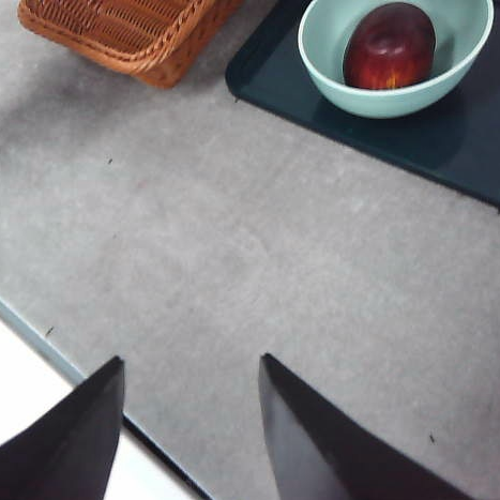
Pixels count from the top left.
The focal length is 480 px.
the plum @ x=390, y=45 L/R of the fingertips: right
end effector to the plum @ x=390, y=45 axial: 235 millimetres
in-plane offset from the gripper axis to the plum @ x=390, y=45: 128 millimetres right; 85 millimetres up
